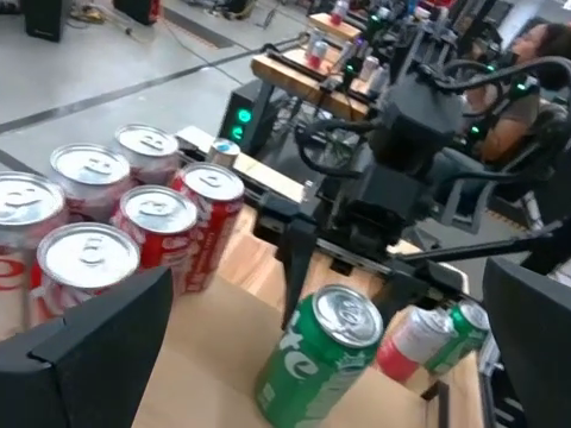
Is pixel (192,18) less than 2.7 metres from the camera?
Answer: Nope
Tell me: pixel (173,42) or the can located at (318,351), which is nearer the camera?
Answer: The can located at (318,351)
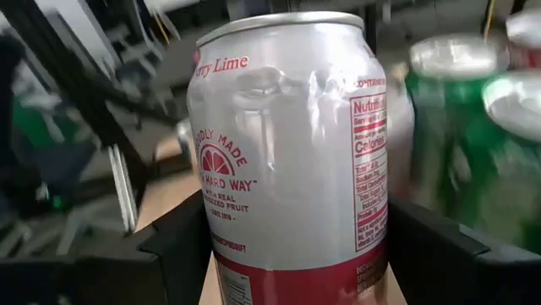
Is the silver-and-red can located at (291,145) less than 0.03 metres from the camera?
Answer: Nope
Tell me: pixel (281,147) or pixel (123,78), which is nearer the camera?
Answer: Pixel (281,147)
